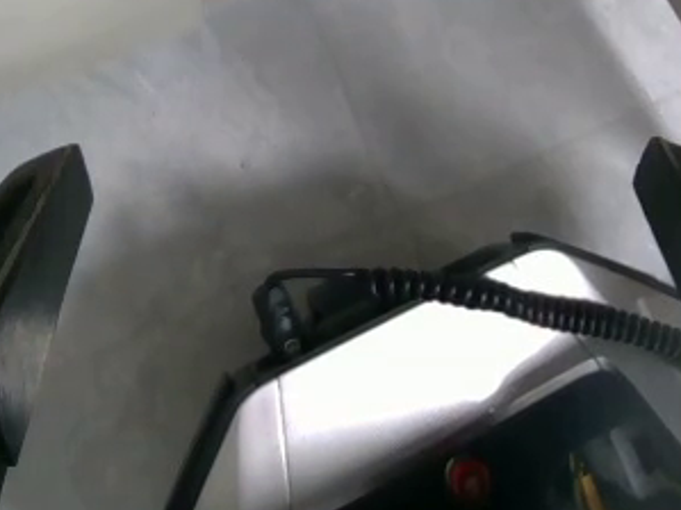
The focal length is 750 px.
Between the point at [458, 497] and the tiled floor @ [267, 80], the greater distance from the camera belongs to the tiled floor @ [267, 80].
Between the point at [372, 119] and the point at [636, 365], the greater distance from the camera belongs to the point at [372, 119].
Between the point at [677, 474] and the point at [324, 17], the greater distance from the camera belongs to the point at [324, 17].
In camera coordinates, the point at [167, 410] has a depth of 68.6 cm.
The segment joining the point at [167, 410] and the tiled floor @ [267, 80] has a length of 31.6 cm.
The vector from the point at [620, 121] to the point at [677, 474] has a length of 38.0 cm.
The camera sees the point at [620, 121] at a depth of 76.8 cm.
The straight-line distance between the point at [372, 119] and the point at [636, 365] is 32.2 cm.
